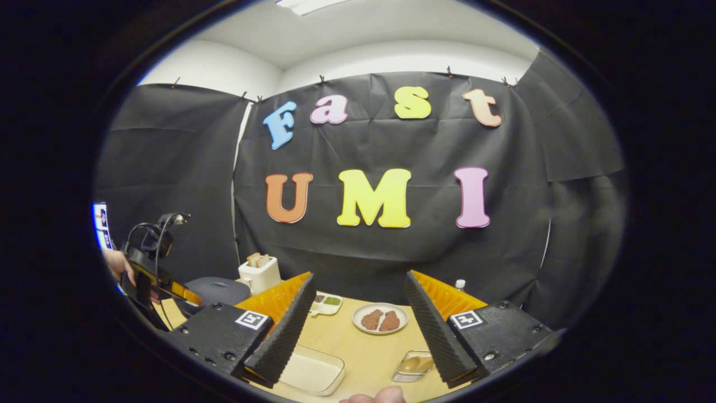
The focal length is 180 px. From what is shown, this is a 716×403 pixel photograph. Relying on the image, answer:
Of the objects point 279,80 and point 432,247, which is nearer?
point 432,247

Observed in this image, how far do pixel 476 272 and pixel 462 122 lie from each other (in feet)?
2.726

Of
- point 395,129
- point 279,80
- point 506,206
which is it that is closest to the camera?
point 506,206

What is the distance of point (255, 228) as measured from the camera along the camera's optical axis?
0.929 m

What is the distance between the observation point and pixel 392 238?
2.590 ft

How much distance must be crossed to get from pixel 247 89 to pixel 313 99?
972 mm

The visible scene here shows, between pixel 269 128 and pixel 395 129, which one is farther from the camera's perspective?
pixel 269 128

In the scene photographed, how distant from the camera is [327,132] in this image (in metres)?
0.901

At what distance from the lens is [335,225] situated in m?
0.866

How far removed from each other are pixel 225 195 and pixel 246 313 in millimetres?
1191

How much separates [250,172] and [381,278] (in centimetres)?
101.0

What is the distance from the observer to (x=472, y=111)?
68.6 cm

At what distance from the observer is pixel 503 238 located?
60.9cm

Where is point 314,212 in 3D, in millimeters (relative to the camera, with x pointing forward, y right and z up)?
(897, -231, -41)

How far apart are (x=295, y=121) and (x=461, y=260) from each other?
123.4cm

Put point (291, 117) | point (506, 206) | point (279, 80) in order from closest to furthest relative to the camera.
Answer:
point (506, 206) < point (291, 117) < point (279, 80)

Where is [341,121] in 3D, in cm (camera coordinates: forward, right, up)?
(87.5, -9.6, 52.1)

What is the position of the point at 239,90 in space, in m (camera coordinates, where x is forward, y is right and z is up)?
(1.063, -1.156, 1.257)

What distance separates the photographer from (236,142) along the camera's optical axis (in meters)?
0.938

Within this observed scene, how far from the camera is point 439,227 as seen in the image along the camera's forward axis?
28.61 inches

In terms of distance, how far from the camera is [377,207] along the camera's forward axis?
0.828m

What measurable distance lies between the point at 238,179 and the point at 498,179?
145.3 cm
